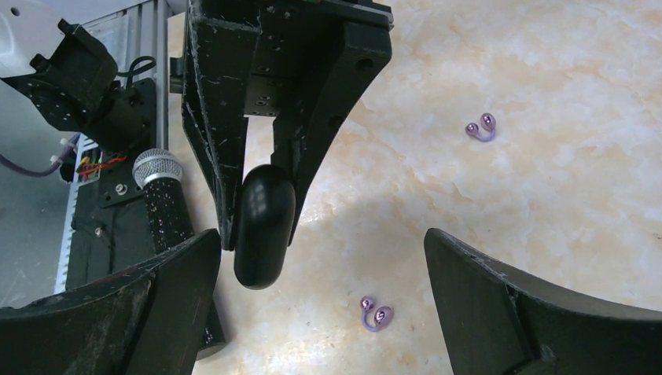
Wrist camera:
Depth check: is the spot at (354, 249) in front of the spot at (101, 119) from the camera's point of view?
A) Yes B) No
A
Report the depth value at the spot at (207, 163).
A) 17.8 cm B) 9.9 cm C) 5.5 cm
A
How far is the spot at (446, 97) from where the picture was taken?
A) 67.5 cm B) 38.4 cm C) 21.8 cm
B
Estimate depth: the spot at (568, 350).
A) 12.3 cm B) 6.1 cm
B
